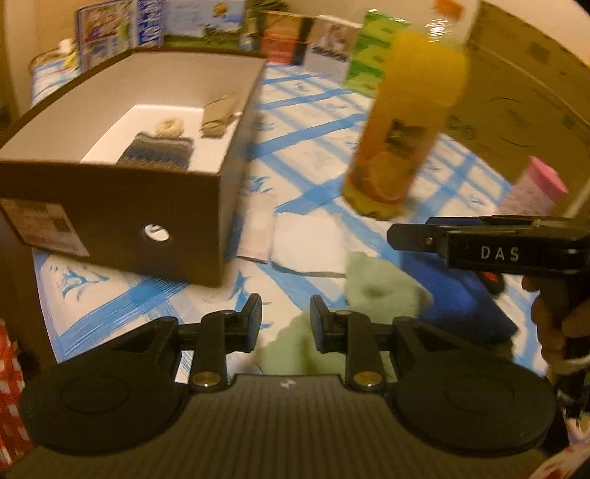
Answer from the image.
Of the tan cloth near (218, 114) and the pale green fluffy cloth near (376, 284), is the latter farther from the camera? Nope
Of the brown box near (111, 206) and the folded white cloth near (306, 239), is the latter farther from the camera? Yep
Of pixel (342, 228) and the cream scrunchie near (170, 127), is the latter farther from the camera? Yep
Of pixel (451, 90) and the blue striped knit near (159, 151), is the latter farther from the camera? Yep
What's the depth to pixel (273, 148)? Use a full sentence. Measured from the camera, pixel (273, 148) is 15.4in away.
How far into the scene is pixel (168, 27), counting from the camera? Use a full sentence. Pixel (168, 27) appears at a camera distance of 25.9in.
